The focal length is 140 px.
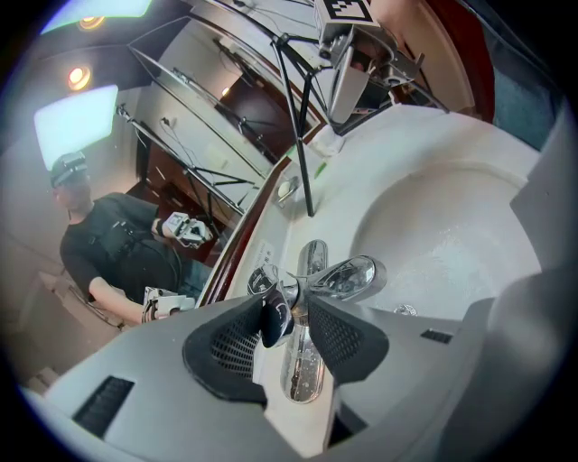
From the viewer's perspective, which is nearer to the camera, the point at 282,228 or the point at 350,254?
the point at 350,254

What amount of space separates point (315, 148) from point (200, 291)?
90.3 cm

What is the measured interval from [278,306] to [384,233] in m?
0.211

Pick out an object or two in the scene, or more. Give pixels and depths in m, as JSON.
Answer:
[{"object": "handle", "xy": [275, 324], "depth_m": 0.097}, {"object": "faucet", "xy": [352, 275], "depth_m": 0.096}]

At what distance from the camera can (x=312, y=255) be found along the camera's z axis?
263 millimetres

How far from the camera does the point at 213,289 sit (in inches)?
7.51

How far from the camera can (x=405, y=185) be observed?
0.692ft

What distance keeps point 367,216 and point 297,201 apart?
0.275m

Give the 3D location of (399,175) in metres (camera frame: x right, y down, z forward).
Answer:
(0.237, -0.113, 0.229)

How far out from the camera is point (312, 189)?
0.459m

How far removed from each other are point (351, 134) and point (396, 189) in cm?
50.6

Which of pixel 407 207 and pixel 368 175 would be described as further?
pixel 368 175

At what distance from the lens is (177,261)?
595 millimetres

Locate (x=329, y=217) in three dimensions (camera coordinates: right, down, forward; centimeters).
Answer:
(9.9, -2.8, 31.1)

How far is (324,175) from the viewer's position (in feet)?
1.521

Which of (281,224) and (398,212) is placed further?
(281,224)

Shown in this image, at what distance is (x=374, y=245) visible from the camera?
208mm

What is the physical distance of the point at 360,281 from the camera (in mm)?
88
